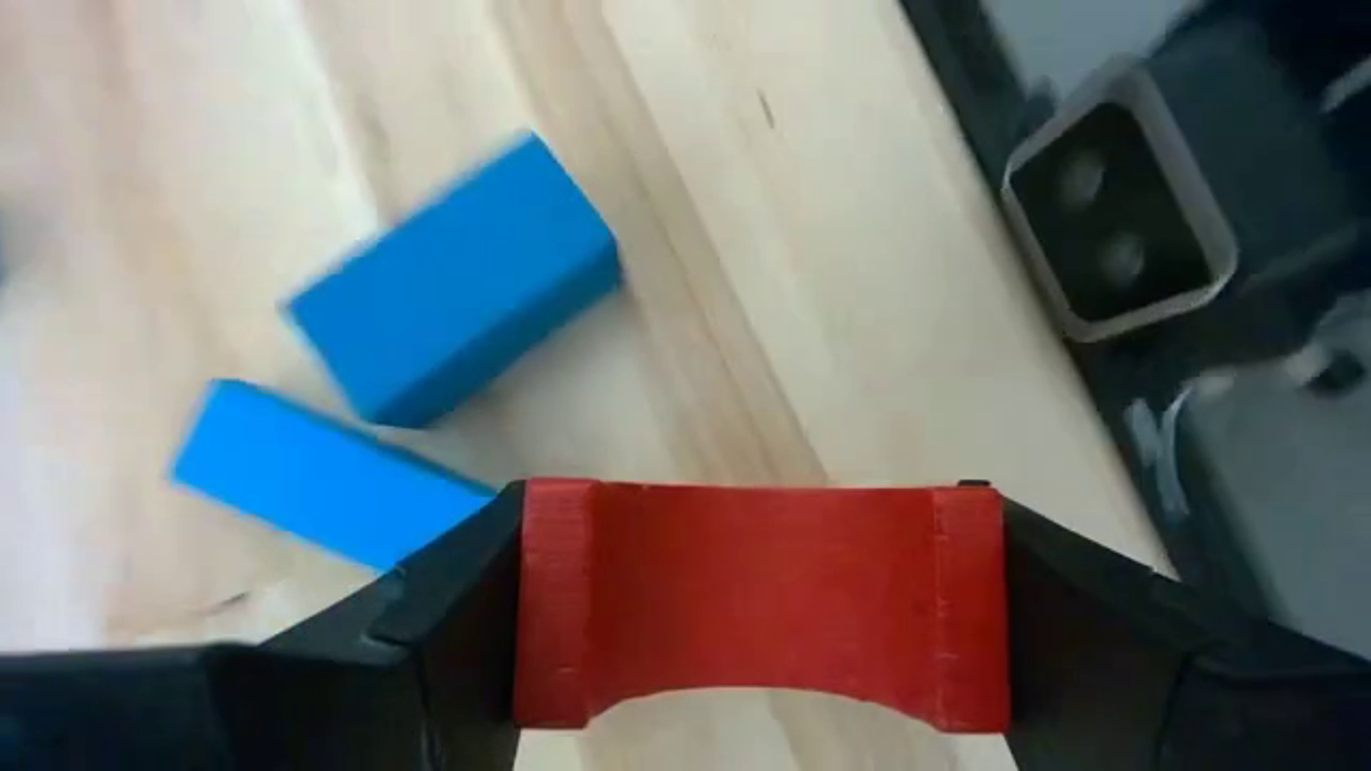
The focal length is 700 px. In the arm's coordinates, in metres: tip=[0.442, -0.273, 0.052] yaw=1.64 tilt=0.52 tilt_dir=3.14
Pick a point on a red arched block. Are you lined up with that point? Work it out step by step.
Red arched block: pixel (817, 590)
Going straight down, the gripper lands at: (755, 513)
Offset right in the image ~ 0.005 m
Offset up in the image ~ -0.009 m
Image right, in the arm's axes = (cos(yaw), sin(yaw)) = (cos(1.64), sin(1.64)) = (-0.069, 0.998)
Image up, in the arm's axes = (-sin(yaw), cos(yaw)) = (-0.998, -0.069)
Move = offset right * image right + offset up * image up = 0.005 * (-0.069, 0.998) + (-0.009) * (-0.998, -0.069) = (0.009, 0.006) m
Target = tip + move = (0.442, -0.273) + (0.009, 0.006) = (0.451, -0.267) m
Length of the move = sqrt(0.009**2 + 0.006**2) = 0.011 m
Lined up (within 0.02 m)? 0.011 < 0.02, so yes
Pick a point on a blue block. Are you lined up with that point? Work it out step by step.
Blue block: pixel (498, 264)
Going straight down, the gripper lands at: (755, 513)
Offset right in the image ~ -0.047 m
Offset up in the image ~ 0.048 m
Image right, in the arm's axes = (cos(yaw), sin(yaw)) = (cos(1.64), sin(1.64)) = (-0.069, 0.998)
Image up, in the arm's axes = (-sin(yaw), cos(yaw)) = (-0.998, -0.069)
Move = offset right * image right + offset up * image up = -0.047 * (-0.069, 0.998) + 0.048 * (-0.998, -0.069) = (-0.045, -0.050) m
Target = tip + move = (0.442, -0.273) + (-0.045, -0.050) = (0.397, -0.323) m
Length of the move = sqrt((-0.045)**2 + (-0.050)**2) = 0.067 m
Lined up (within 0.02 m)? 0.067 >= 0.02, so no
